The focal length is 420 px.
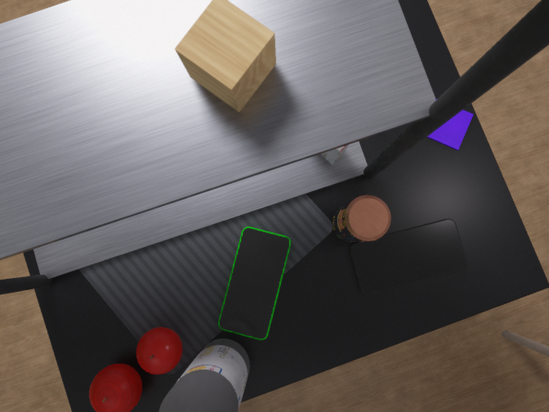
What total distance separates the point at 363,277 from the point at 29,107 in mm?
453

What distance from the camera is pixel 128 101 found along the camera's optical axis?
0.34 meters

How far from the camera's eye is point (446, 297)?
1.974ft

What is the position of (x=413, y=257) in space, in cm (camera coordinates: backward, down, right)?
(-60.0, 7.4, 19.8)

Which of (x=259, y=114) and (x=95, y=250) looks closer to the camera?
(x=259, y=114)

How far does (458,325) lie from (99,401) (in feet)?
4.26

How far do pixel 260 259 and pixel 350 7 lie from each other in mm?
362

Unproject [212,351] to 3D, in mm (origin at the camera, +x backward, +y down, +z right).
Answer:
(-533, 184, -79)

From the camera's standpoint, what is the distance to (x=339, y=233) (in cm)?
56.9

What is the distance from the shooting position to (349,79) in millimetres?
339

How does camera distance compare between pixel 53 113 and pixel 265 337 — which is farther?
pixel 265 337

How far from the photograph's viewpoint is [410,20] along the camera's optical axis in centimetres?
64.1

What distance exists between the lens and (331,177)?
0.61 m

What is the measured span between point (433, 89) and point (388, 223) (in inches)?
10.53

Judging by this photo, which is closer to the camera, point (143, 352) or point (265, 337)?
point (143, 352)

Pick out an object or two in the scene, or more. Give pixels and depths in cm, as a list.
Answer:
- phone (254,283): 60.1 cm
- can (362,219): 48.0 cm
- block (228,52): 29.1 cm

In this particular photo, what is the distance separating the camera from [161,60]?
34.4 cm

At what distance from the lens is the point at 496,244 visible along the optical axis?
1.991 ft
